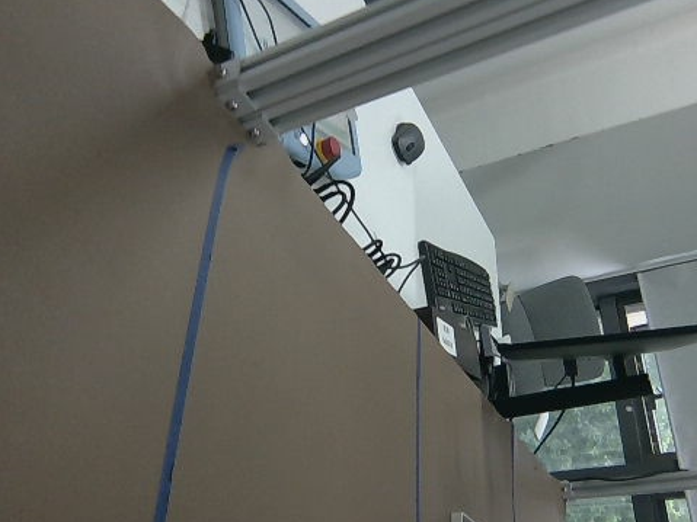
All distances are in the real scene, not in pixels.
The spot at pixel (632, 5) lies at a distance from the spot at pixel (112, 211) of about 14.3 inches.
From where the picture was taken, the spot at pixel (450, 240) is about 57.8 inches away.
The real-world distance between the spot at pixel (517, 98) and the spot at pixel (342, 79) is approximately 84.0 inches.
The 3D distance between the spot at pixel (251, 162) and the spot at pixel (194, 182) comes to 3.5 inches.
For the spot at pixel (251, 162) versus the spot at pixel (632, 5), closer to the camera is the spot at pixel (632, 5).
The estimated depth of the spot at pixel (112, 211) from the camera is 16.4 inches.
